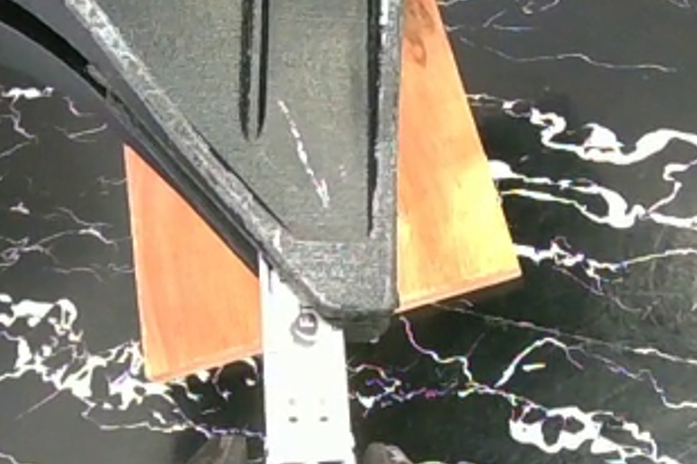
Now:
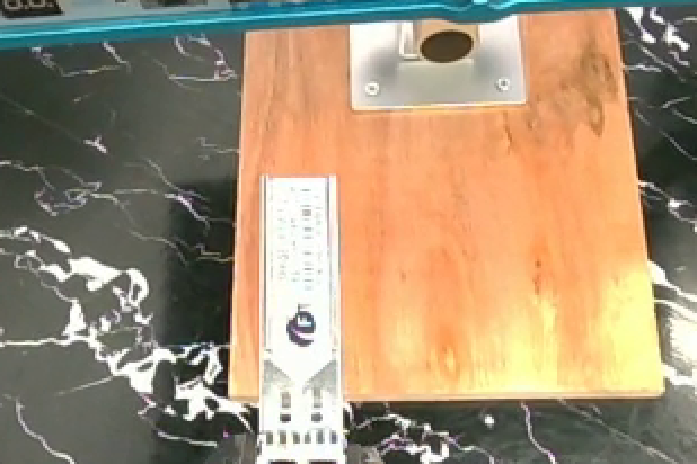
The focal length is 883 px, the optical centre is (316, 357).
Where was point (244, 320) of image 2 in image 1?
[151, 312]
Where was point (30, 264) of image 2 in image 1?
out of view
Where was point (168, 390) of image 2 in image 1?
[103, 390]
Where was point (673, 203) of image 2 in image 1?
[507, 105]
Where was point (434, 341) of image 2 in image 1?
hidden
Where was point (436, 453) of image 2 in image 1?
hidden
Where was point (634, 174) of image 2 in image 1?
[461, 89]
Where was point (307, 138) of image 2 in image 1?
hidden
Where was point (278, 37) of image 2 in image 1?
hidden
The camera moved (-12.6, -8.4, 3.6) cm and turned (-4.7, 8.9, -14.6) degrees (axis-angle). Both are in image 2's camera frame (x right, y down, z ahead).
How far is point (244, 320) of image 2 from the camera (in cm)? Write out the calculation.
In image 1: (151, 312)
Lens distortion: small
With the camera's turn undone = (151, 312) rotated by (4.7, -8.9, 14.6) degrees = (30, 176)
Shift in x = 30 − 244 = -214 px
Pixels from centre = 30 − 316 = -286 px
Depth = (focal length × move right − pixels from centre × move ahead) ÷ shift = (883 × (-12.6) − (-286) × 3.6) ÷ (-214) = (-11125.8 − (-1029.6)) ÷ (-214) = -10096.2 ÷ (-214) = 47.2 cm
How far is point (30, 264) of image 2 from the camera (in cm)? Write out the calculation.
In image 1: out of view, so can't triangulate
Depth by eye ≈ 50.4 cm
